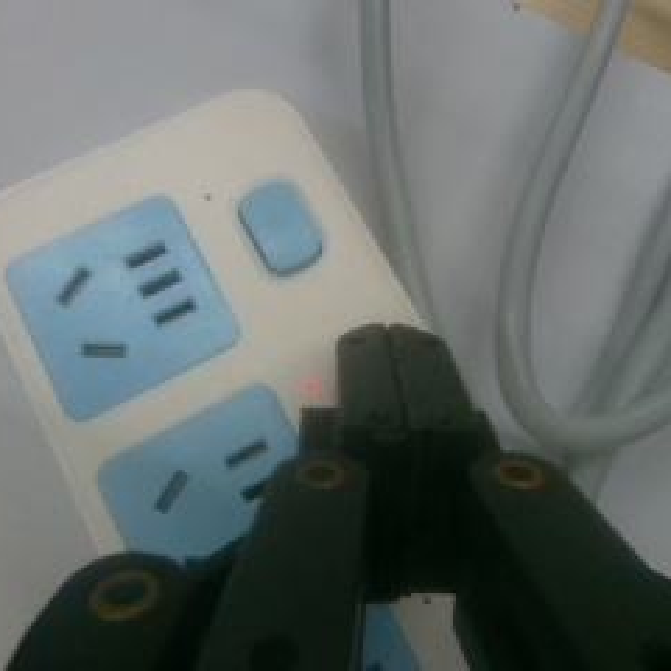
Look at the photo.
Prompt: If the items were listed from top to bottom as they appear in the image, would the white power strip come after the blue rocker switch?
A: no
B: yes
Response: B

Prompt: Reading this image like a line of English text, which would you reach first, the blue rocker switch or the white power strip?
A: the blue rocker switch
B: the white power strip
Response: B

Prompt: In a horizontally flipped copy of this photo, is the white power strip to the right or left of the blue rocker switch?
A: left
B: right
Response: B

